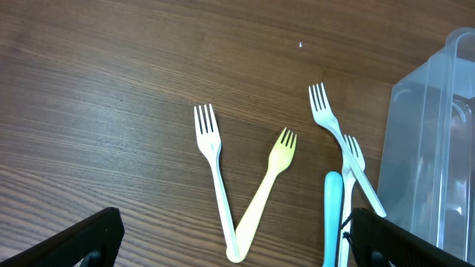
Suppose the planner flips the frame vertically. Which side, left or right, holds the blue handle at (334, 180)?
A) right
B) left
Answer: A
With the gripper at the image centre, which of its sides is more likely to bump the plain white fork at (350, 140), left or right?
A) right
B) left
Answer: A
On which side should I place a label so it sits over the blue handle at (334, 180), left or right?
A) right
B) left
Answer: A
